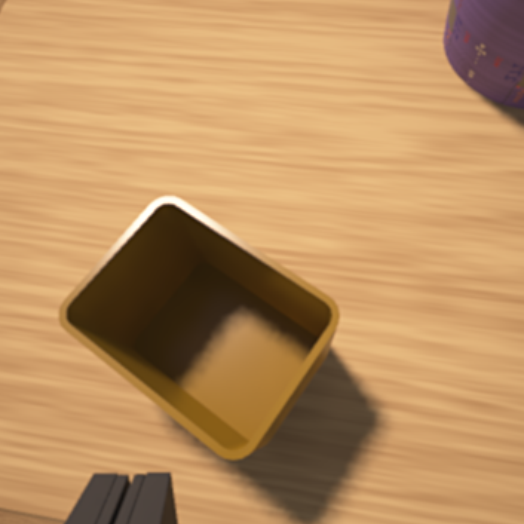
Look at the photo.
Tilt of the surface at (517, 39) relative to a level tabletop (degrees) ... 87
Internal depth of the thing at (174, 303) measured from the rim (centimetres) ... 7.2
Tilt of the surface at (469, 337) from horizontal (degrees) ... 0
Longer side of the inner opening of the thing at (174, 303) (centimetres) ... 9.2
